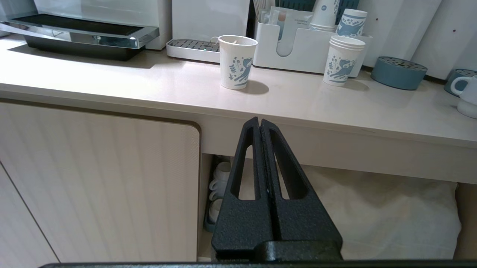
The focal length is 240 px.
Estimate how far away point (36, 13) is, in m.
0.588
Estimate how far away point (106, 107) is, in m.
0.418
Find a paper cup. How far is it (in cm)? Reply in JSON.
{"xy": [237, 45], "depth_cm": 42.8}
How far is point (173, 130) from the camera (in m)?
0.428
